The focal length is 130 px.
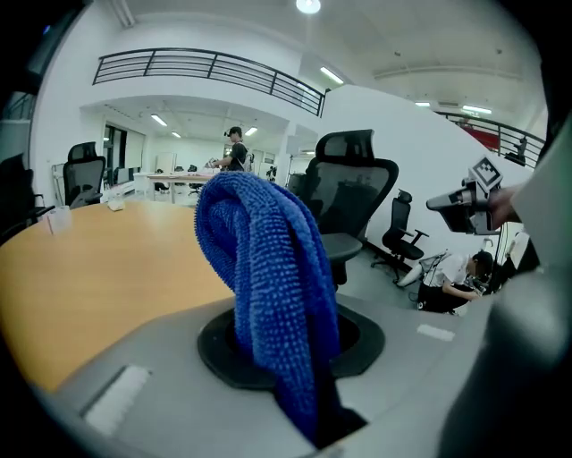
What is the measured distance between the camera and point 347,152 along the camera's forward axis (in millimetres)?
581

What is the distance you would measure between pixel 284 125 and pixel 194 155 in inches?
182.14

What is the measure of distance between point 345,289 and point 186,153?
24.517 ft

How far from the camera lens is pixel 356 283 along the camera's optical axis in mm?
1408

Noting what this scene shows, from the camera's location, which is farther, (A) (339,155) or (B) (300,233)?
(A) (339,155)

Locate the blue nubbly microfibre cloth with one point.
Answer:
[267,269]

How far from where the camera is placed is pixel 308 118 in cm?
309.9

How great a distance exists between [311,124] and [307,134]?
16.30 inches

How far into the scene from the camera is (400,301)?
1153 mm

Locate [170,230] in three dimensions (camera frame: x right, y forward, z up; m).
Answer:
(-0.344, 0.319, -0.016)

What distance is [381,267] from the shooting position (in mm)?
1749

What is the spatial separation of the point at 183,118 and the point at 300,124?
12.122 ft

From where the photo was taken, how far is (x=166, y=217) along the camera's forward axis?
38.0 centimetres

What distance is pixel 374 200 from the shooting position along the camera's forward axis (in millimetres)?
480

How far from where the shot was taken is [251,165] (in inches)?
78.60

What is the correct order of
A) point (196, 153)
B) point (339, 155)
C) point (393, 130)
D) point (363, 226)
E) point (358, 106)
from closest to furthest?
point (363, 226) < point (339, 155) < point (393, 130) < point (358, 106) < point (196, 153)

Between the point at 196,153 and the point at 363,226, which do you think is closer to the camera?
the point at 363,226

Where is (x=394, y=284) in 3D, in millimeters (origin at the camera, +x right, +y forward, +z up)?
(1406, 1429, -786)
